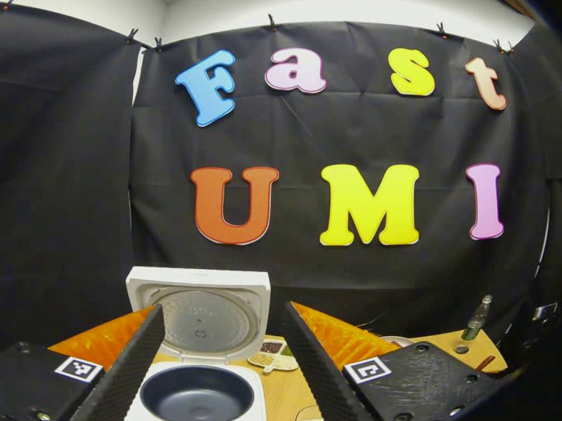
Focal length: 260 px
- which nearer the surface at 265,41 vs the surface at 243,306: the surface at 243,306
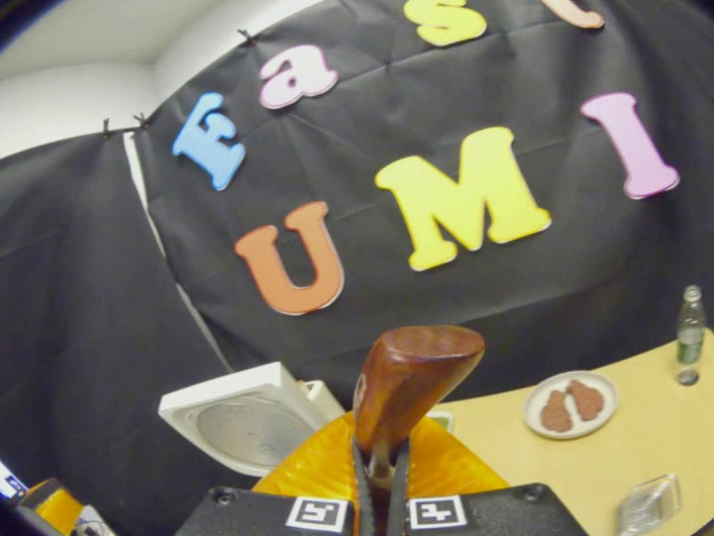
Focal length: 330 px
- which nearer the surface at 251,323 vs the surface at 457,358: the surface at 457,358
